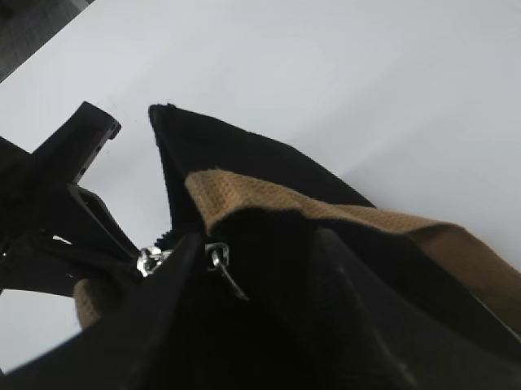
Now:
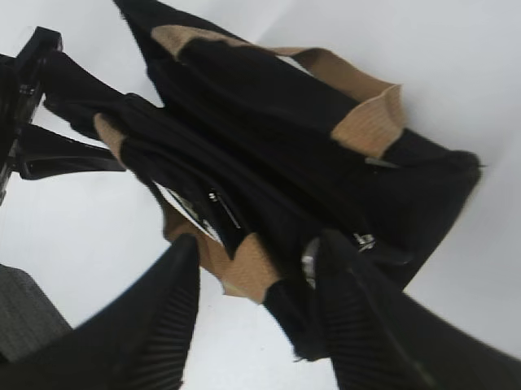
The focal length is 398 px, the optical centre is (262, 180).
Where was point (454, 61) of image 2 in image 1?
out of view
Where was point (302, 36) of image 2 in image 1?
[405, 175]
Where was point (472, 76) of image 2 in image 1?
out of view
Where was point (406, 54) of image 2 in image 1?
out of view
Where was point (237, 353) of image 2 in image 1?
out of view
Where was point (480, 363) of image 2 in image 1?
on the gripper
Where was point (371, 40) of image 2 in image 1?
[510, 203]
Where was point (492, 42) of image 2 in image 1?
out of view
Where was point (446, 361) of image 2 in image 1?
on the gripper
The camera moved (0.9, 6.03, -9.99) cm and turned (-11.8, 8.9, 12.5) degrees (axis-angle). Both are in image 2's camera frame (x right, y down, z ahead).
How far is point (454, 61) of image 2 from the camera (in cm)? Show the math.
In image 1: out of view, so can't triangulate
Estimated depth ≈ 34.4 cm
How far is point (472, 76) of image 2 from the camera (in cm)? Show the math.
In image 1: out of view, so can't triangulate
Estimated depth ≈ 33.8 cm
